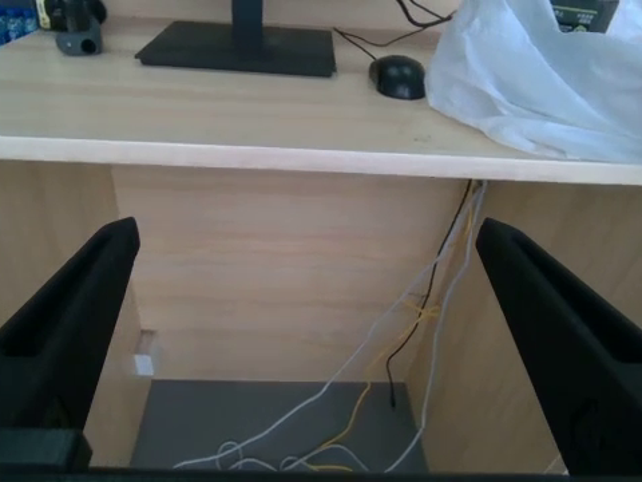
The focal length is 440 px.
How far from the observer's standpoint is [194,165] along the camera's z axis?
0.330 meters

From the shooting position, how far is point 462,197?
923 mm

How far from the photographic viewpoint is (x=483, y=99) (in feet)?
1.293

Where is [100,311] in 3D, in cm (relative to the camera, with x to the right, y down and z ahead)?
(-5.2, 1.7, 9.8)

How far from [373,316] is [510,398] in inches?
15.20

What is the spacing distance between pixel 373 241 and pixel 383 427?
52.9 centimetres

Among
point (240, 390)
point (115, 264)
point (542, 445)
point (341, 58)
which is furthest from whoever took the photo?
point (240, 390)

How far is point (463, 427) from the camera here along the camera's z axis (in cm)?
95.9

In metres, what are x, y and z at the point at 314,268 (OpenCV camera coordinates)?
(-0.020, 0.065, 1.007)

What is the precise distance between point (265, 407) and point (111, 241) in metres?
1.156

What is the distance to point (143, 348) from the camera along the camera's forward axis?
1.046m

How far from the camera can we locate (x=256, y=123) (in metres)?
0.370

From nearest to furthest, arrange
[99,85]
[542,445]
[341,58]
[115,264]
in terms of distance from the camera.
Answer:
[115,264] < [99,85] < [341,58] < [542,445]

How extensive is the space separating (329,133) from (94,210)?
0.553 metres

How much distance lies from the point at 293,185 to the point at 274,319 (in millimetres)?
389

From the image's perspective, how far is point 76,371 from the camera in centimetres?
8.4

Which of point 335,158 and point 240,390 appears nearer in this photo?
point 335,158

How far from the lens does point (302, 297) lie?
1061mm

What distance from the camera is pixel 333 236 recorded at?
0.955m

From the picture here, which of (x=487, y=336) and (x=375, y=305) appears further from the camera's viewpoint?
(x=375, y=305)

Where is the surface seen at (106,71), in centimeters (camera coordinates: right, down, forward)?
(-23.0, -18.1, 44.9)

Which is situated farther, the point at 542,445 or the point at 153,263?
the point at 153,263

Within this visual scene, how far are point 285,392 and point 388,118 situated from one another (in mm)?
971
